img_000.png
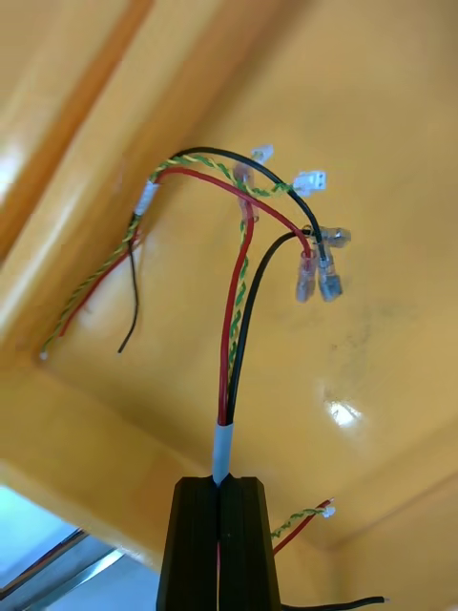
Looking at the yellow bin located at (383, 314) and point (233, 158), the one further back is the yellow bin located at (383, 314).
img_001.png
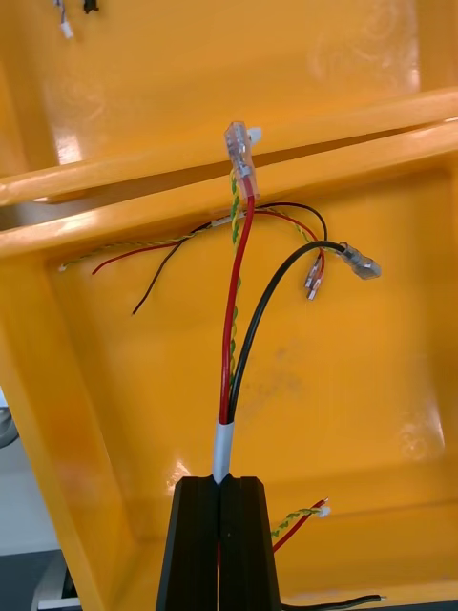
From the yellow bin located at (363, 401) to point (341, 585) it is 13.2 cm.
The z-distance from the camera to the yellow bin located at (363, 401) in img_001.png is 29.7 cm.
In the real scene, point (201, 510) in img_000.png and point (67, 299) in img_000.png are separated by 14.9 cm, point to point.
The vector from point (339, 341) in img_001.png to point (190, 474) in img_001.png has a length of 17.0 cm.
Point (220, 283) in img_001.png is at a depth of 28.3 cm.
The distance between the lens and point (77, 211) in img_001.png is 27.5 cm.
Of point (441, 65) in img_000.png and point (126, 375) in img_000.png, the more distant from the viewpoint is point (126, 375) in img_000.png.
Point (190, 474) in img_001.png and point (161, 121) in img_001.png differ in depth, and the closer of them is point (161, 121) in img_001.png.
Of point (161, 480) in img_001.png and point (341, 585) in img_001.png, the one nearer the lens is point (341, 585) in img_001.png.
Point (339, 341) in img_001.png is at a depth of 28.7 cm.
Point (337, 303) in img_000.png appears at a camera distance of 20.6 cm.
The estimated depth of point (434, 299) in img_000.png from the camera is 20.0 cm.
